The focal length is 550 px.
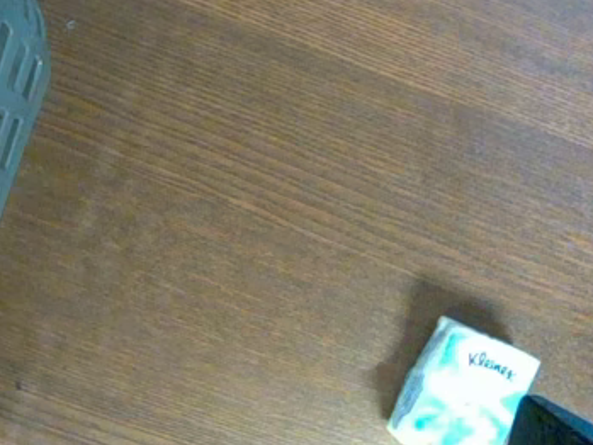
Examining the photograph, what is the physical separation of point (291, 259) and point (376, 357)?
0.253 feet

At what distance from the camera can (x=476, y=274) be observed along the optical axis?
1.106ft

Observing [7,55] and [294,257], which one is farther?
[294,257]

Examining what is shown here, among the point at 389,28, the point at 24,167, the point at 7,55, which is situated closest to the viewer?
the point at 7,55

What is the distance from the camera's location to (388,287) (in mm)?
332

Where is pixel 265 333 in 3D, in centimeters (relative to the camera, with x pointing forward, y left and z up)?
(32.5, 1.9, -6.6)

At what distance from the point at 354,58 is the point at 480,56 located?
0.07 m

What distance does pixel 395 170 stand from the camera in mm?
334

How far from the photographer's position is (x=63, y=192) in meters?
0.32

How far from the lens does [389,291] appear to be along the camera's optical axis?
1.090ft

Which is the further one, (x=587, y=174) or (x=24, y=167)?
(x=587, y=174)

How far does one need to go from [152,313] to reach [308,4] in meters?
0.20

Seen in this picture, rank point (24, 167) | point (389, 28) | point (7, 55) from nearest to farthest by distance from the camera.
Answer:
point (7, 55) < point (24, 167) < point (389, 28)

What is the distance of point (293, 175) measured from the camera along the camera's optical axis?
32.9 centimetres

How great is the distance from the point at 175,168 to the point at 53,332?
4.78 inches

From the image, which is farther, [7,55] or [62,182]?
[62,182]

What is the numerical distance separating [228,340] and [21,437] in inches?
5.42

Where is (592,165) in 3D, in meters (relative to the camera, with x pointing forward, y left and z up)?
(0.344, -0.174, 0.034)

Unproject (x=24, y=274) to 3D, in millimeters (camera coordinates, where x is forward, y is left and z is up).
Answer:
(313, 162, -31)

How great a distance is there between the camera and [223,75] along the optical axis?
1.071 ft

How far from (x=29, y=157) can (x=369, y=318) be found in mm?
223

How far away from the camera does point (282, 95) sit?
1.080 feet

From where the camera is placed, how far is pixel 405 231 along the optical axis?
33.4 centimetres
